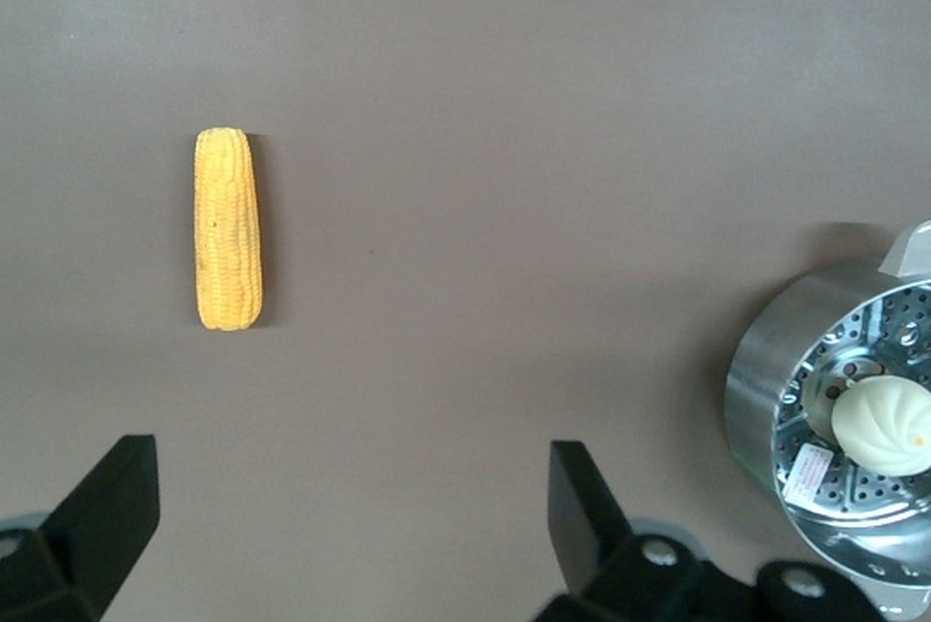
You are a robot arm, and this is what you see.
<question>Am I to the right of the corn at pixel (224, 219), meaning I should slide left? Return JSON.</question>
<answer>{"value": true}</answer>
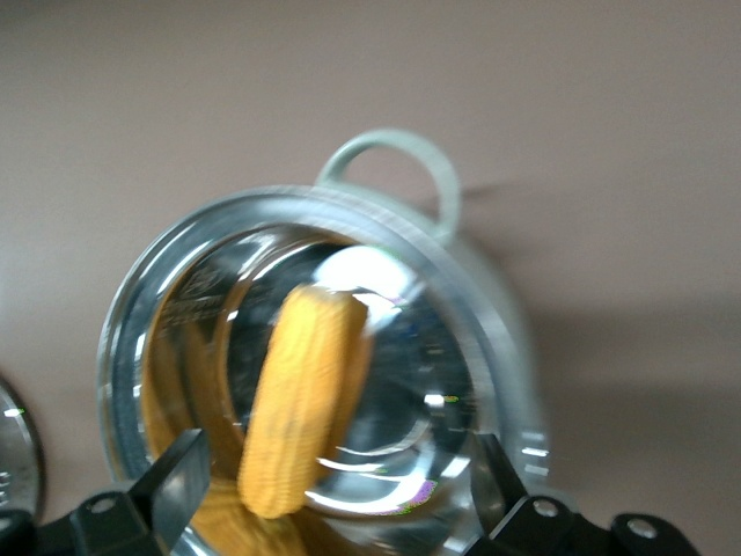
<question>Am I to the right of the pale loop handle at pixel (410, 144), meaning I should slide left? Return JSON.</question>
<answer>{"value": false}</answer>
